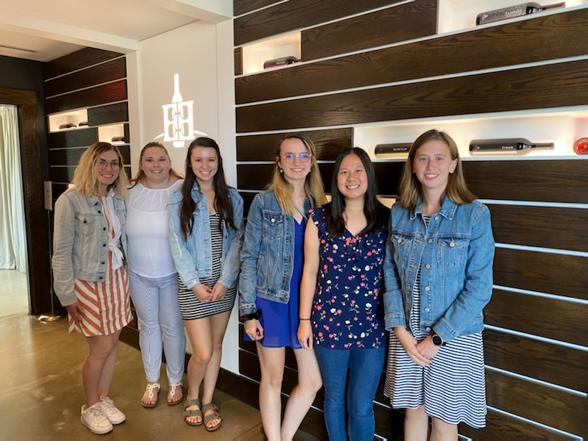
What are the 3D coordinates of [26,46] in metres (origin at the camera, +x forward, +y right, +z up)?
(3.90, -2.42, 1.58)

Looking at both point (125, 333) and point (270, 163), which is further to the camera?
point (125, 333)

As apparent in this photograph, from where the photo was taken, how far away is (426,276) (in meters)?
1.67

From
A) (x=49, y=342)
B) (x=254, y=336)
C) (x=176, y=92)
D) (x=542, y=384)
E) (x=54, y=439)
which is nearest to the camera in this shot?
(x=542, y=384)

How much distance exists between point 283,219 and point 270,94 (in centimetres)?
92

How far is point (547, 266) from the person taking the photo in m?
1.67

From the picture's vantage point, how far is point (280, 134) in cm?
254

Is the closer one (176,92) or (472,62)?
(472,62)

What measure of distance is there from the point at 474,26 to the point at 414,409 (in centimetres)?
166

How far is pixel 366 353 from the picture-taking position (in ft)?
6.01

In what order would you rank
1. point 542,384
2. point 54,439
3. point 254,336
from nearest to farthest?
point 542,384, point 254,336, point 54,439

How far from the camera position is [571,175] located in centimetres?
159

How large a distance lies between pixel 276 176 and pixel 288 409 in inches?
45.6

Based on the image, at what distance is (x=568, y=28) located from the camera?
1.54m

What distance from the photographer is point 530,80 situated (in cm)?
164

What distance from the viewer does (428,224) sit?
1.70 m

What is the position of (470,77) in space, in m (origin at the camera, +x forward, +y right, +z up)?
(1.78, 0.73, 0.59)

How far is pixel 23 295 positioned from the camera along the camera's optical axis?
5.23 metres

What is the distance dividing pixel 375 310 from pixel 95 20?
2.77 meters

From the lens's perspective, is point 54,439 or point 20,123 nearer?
point 54,439

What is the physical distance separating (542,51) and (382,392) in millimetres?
1687

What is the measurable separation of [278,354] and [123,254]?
1150 millimetres

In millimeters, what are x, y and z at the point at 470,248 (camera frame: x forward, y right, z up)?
(1624, 665, -104)
